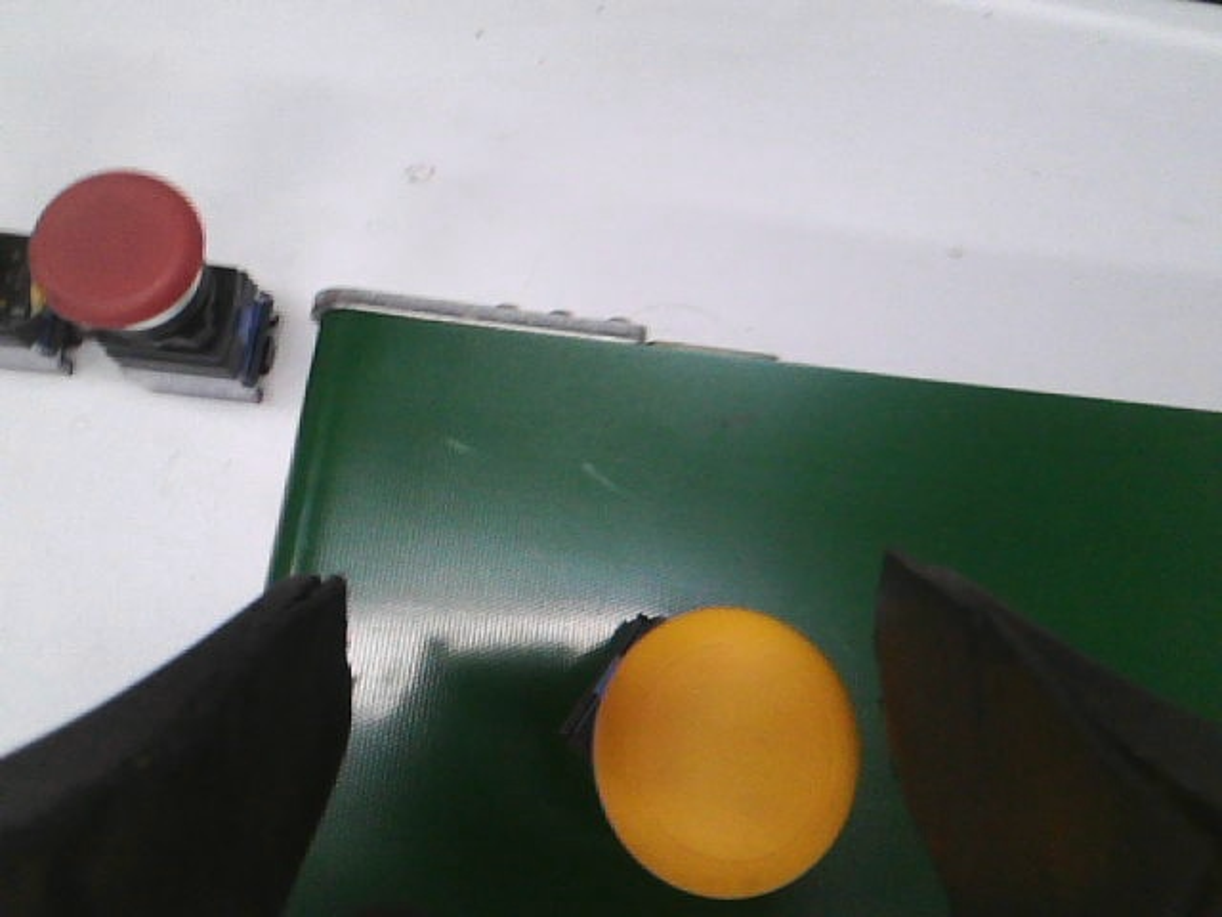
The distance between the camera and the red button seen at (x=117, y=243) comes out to 21.7 cm.
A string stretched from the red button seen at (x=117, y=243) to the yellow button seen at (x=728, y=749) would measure 17.6 cm.
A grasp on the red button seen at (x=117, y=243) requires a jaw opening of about 3.8 cm.
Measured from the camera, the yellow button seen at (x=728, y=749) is 14.1 cm away.
